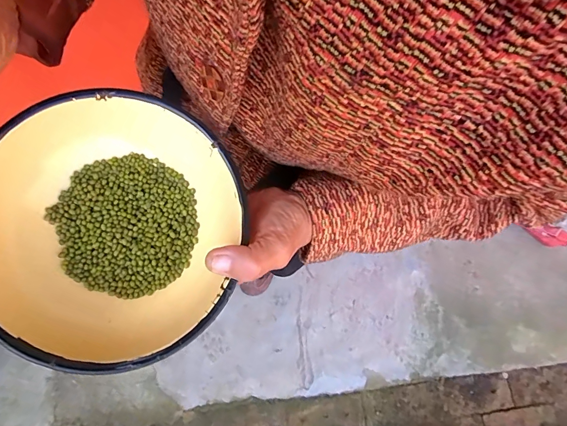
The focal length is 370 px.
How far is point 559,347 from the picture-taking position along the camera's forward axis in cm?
123.1

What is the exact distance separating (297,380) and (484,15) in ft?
3.695

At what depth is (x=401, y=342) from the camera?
47.06 inches

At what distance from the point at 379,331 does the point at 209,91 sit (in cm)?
109.7

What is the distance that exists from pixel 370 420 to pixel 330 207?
1.072 m

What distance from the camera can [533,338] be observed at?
1.231 m

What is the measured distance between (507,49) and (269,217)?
0.162m

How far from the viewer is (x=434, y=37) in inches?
6.16

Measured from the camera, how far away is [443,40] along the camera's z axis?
157mm

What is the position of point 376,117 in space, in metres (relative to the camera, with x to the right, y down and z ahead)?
(0.046, -0.050, 0.199)

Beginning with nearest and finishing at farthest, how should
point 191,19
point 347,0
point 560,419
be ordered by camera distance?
point 347,0 → point 191,19 → point 560,419

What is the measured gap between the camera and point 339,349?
3.813 ft

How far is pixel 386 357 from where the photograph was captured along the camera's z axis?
1.184 meters

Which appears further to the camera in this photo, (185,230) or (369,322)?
(369,322)

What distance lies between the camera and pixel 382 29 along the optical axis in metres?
0.159

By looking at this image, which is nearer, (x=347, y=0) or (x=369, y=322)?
(x=347, y=0)

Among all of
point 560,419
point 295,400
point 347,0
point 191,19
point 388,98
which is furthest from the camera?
point 560,419

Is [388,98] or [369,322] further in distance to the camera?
[369,322]

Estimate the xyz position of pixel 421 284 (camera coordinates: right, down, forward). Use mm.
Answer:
(420, 222, 1243)

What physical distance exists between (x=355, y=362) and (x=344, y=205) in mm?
1002

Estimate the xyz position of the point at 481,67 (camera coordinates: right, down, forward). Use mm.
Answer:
(79, -60, 162)

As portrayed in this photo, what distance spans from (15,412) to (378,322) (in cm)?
107.0

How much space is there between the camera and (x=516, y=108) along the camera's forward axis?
184mm
